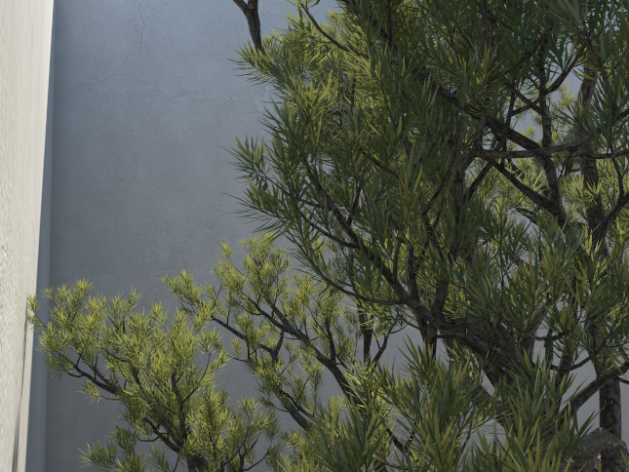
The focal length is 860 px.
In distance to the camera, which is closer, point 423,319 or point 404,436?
point 423,319

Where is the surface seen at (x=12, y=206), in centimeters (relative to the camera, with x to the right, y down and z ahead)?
(-40, -4, 116)

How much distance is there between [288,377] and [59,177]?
1.54 m

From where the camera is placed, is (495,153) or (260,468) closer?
(495,153)

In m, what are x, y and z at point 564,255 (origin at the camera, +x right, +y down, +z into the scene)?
(0.19, 0.01, 0.65)

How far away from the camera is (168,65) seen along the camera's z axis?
4437 mm

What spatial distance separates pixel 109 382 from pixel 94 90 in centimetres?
296

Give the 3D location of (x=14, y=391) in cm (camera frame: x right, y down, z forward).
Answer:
(-45, 23, 130)

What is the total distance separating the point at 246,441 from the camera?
1499 mm

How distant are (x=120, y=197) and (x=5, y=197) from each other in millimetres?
3380

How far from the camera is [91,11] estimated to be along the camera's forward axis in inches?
171

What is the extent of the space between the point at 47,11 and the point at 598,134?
98.2 inches

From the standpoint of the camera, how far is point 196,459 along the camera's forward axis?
1541mm

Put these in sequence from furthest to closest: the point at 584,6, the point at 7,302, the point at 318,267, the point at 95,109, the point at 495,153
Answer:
the point at 95,109, the point at 7,302, the point at 318,267, the point at 495,153, the point at 584,6

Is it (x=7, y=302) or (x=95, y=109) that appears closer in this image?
(x=7, y=302)

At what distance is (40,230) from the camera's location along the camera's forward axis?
8.23ft

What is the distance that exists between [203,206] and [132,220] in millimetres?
366

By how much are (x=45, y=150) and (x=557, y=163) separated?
5.39 feet

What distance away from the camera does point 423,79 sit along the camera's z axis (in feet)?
2.18

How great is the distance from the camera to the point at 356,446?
457 mm

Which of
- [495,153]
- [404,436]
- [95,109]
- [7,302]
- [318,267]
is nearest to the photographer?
[495,153]

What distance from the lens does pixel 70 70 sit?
4305 mm

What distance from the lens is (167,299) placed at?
4386 millimetres
